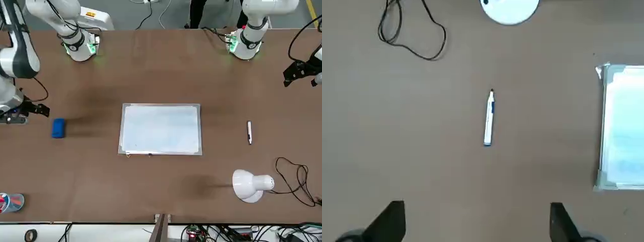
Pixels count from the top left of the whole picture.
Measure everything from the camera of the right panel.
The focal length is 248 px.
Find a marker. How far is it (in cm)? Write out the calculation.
Position in the image: (489, 117)
Opposite edges: (487, 145), (491, 89)
Size in pixels = sqrt((491 - 487)^2 + (145 - 89)^2) = 56 px
Actual size ≈ 13.6 cm
Depth = focal length * actual size / size in pixels = 248 * 13.6 / 56 = 60.2 cm
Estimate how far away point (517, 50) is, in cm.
58.7
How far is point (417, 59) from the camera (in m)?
0.595
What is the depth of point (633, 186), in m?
0.591
